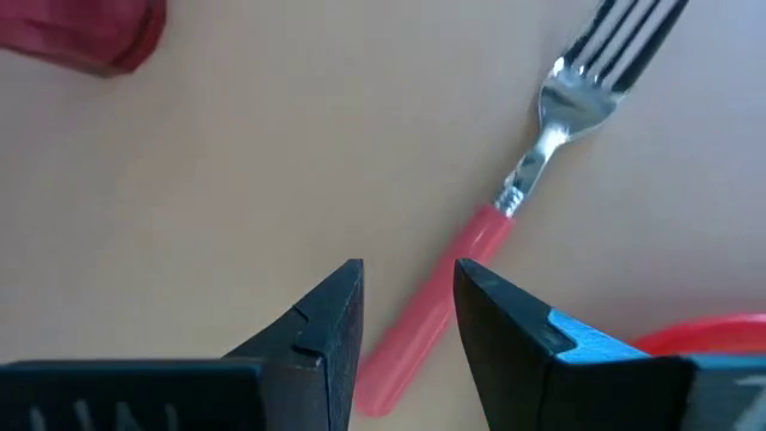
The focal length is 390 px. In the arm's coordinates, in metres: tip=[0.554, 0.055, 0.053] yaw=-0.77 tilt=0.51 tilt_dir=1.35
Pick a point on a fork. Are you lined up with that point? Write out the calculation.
Fork: pixel (475, 244)
Where the gripper would land: (439, 271)
Error right in the image ≈ 0.014 m
Error up in the image ≈ 0.010 m
Image right, in the arm's axes = (cos(yaw), sin(yaw)) = (cos(-0.77), sin(-0.77)) = (0.718, -0.696)
Image up, in the arm's axes = (-sin(yaw), cos(yaw)) = (0.696, 0.718)
Move = error right × image right + error up × image up = 0.014 × (0.718, -0.696) + 0.010 × (0.696, 0.718) = (0.017, -0.003) m
Goal = tip + move = (0.554, 0.055) + (0.017, -0.003) = (0.571, 0.052) m
Distance to move = √(0.017² + (-0.003)²) = 0.017 m
Lined up (within 0.02 m)? 0.017 < 0.02, so yes
